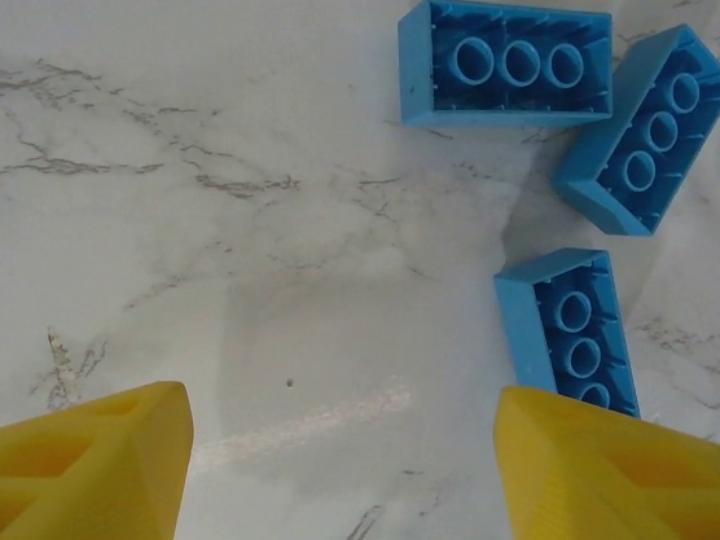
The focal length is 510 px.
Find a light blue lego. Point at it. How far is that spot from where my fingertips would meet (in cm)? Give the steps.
Where the fingertips would meet: pixel (343, 411), depth ≈ 9.5 cm
Light blue lego: pixel (627, 165), depth ≈ 16.1 cm
Forward = object depth - fingertip depth = 16.1 - 9.5 = 6.6 cm
Right of the fingertips ≈ 9.2 cm
Down from the fingertips ≈ -5.8 cm
Straight-line distance = √(forward² + right² + down²) = √(6.6² + 9.2² + (-5.8)²) = 12.7 cm
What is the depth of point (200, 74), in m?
0.142
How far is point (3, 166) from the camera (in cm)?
12.9
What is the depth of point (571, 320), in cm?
16.2
